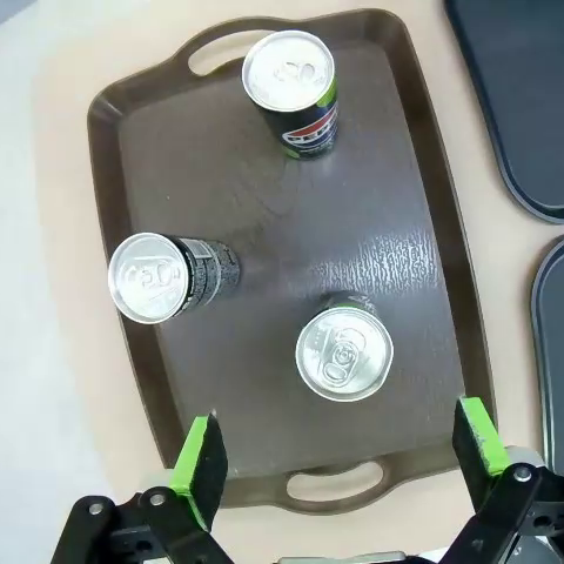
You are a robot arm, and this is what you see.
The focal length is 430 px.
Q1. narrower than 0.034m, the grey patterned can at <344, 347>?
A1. no

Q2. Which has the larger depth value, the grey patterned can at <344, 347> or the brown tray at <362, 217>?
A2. the brown tray

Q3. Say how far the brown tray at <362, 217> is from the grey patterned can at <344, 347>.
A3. 14.5cm

